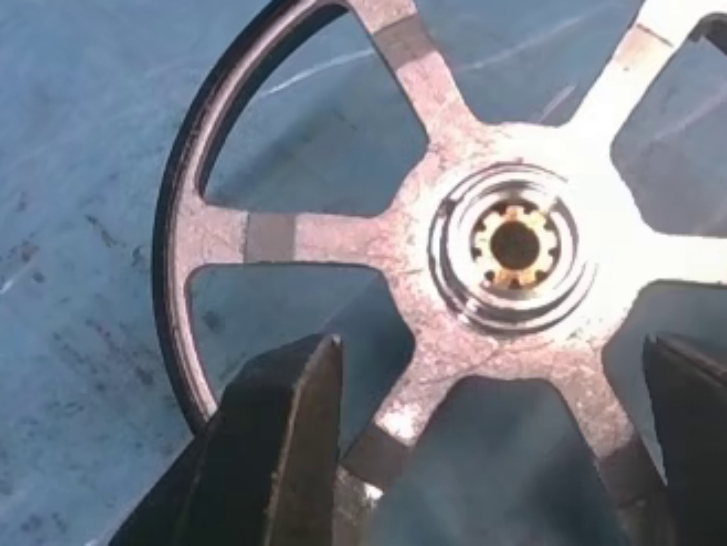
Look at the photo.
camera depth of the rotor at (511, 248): 10.5 centimetres
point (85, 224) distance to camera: 13.7 centimetres
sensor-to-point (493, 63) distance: 14.2 centimetres
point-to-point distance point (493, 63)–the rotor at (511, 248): 4.8 centimetres
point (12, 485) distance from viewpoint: 11.8 centimetres
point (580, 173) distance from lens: 10.6 centimetres
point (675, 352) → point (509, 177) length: 2.8 centimetres
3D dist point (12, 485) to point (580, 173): 8.6 centimetres
